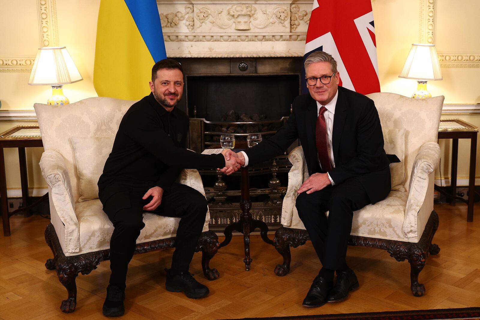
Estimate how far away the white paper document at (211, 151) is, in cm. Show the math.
Endpoints: (201, 153), (224, 149)
Actual size ≈ 13.3 cm
Size in pixels = sqrt((224 - 201)^2 + (153 - 149)^2) = 23 px
Focal length ≈ 480 px
Distance = focal length * actual size / size in pixels = 480 * 13.3 / 23 = 277.6 cm
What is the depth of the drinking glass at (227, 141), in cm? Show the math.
Endpoints: (228, 134), (228, 148)
Actual size ≈ 8.4 cm
Size in pixels = 148 - 134 = 14 px
Distance = focal length * actual size / size in pixels = 480 * 8.4 / 14 = 288.0 cm
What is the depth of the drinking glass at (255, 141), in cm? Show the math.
Endpoints: (246, 139), (262, 139)
Actual size ≈ 9.2 cm
Size in pixels = 262 - 246 = 16 px
Distance = focal length * actual size / size in pixels = 480 * 9.2 / 16 = 276.0 cm
